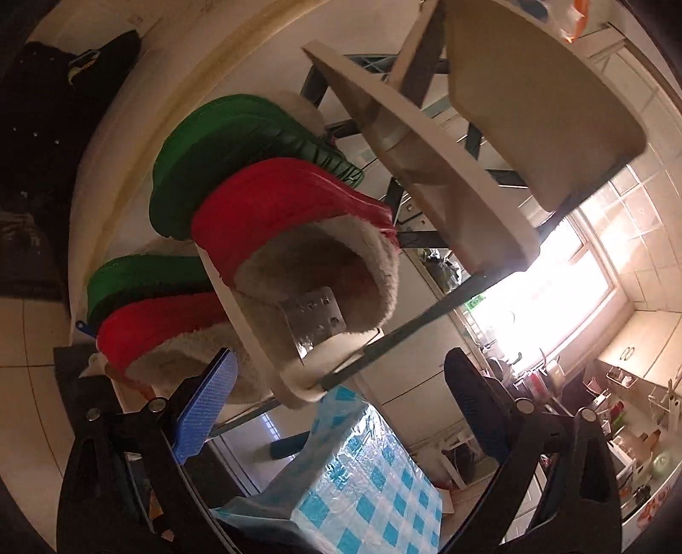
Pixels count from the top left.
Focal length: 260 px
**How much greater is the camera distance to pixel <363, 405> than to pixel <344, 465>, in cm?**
Pixel <363, 405> sits 26 cm further back.

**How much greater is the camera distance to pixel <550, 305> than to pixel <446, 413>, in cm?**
Pixel <550, 305> sits 29 cm further back.

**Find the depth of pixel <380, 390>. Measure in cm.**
I'd estimate 154 cm.

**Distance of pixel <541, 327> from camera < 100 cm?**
No.

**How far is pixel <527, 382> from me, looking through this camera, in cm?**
The camera is 142 cm from pixel <527, 382>.

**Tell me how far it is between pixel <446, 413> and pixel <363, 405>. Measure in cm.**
Estimated: 97 cm.

